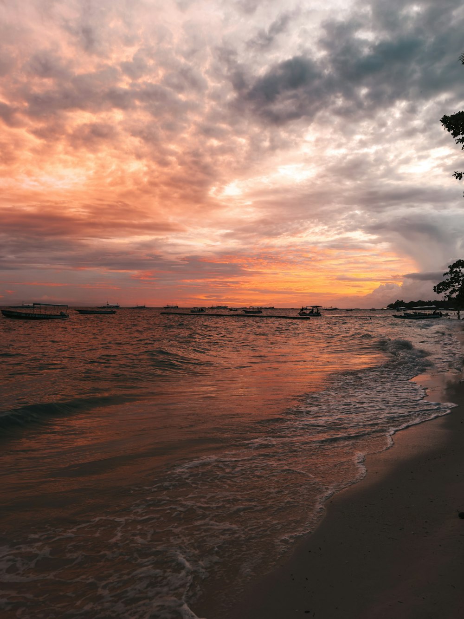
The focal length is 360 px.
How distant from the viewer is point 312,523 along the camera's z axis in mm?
4977

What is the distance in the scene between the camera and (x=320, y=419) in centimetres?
1057

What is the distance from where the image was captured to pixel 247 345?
36219mm

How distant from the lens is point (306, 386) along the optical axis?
51.0ft

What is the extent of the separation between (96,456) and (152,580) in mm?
4447

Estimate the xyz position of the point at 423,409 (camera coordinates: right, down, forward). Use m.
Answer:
(6.11, 3.20, 11.45)

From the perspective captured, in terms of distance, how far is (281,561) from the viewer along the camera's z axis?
4.20 metres

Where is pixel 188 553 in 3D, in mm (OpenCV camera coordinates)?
(-536, 2985, 4387)

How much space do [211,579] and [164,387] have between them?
42.8ft

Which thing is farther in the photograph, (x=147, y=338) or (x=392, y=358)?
(x=147, y=338)

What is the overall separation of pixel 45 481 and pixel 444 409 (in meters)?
11.2

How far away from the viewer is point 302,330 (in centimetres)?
6266

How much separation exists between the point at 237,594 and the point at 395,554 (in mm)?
1914

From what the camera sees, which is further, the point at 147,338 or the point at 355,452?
the point at 147,338

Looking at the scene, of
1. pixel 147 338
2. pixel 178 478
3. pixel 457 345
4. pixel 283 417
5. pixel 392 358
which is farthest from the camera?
pixel 147 338

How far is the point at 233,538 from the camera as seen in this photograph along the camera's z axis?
15.3 feet

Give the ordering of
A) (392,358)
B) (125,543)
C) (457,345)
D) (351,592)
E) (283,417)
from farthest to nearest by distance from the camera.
(457,345), (392,358), (283,417), (125,543), (351,592)

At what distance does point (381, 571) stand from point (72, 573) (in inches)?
137

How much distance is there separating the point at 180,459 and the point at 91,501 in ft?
6.64

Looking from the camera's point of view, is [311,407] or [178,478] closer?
[178,478]

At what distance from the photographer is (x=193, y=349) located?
31594mm

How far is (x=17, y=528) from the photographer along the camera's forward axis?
5133 millimetres

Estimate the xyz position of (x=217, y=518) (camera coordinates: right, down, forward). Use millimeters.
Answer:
(-204, 3011, 5160)
